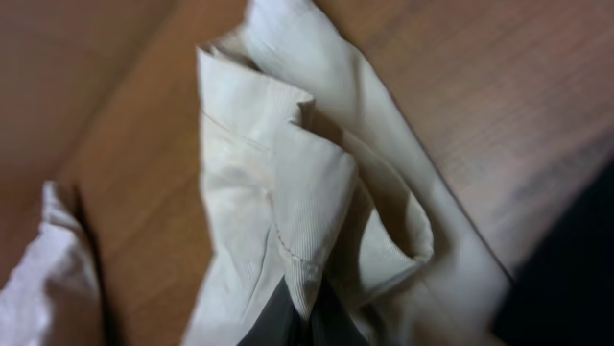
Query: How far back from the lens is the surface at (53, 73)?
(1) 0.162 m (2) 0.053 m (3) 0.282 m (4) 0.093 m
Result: 3
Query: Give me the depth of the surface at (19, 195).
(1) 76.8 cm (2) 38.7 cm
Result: 2
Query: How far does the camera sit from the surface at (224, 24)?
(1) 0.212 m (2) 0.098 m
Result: 1
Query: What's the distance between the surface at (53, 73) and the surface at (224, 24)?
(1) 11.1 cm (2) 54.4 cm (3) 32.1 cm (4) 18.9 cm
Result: 4
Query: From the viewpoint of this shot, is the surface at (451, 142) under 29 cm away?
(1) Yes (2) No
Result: 1
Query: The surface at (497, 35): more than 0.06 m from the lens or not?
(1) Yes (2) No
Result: 1
